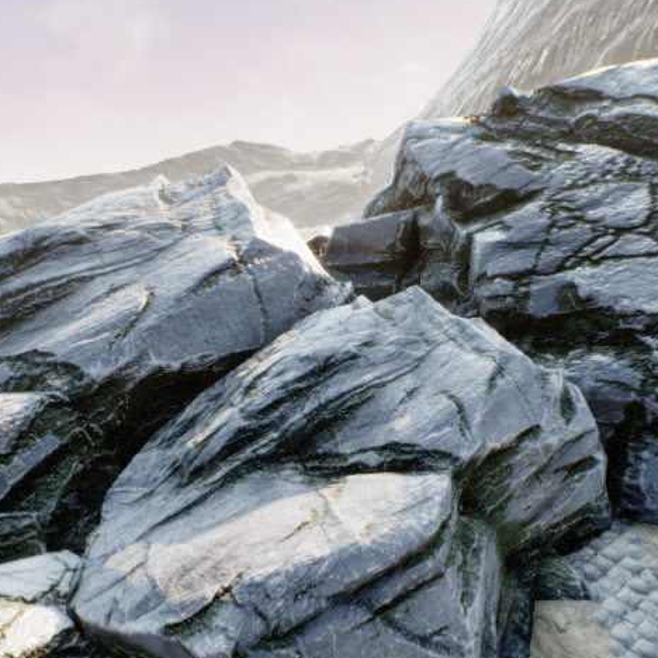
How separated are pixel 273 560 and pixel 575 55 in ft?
288

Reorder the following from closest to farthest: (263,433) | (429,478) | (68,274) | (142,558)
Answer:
(429,478) < (142,558) < (263,433) < (68,274)

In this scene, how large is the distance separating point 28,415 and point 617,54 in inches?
3249

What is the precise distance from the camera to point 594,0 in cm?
7193

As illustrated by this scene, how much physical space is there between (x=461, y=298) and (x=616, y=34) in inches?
3114

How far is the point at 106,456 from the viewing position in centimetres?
817

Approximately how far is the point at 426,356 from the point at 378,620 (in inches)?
142

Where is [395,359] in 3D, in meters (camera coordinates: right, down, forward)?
(1.01, 0.46, 6.72)

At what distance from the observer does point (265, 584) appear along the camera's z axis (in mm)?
4068

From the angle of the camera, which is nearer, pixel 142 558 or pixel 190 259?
pixel 142 558

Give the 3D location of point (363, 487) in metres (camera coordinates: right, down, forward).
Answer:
(0.38, 1.74, 4.89)

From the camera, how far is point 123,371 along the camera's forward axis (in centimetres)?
766

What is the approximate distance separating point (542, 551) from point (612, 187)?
7.17m

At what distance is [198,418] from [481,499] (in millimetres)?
4848

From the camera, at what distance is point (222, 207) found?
12620mm

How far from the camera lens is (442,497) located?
168 inches

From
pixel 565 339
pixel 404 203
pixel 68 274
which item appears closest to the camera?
pixel 565 339

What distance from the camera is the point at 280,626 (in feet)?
12.6

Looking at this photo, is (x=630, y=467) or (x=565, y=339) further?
(x=565, y=339)

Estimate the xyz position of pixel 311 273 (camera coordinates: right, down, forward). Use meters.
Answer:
(-0.39, -1.25, 10.32)

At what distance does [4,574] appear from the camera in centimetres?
551

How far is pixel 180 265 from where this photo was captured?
400 inches

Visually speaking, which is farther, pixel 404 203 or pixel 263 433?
pixel 404 203
